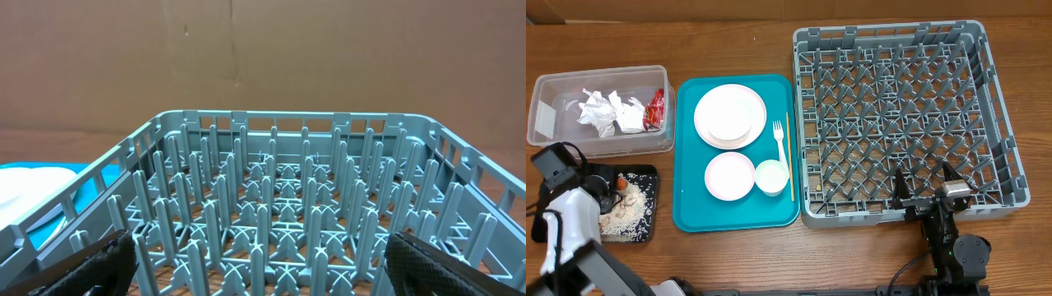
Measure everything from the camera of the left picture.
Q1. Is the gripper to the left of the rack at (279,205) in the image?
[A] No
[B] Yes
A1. B

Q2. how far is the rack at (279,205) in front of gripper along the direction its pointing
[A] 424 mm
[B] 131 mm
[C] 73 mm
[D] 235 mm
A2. D

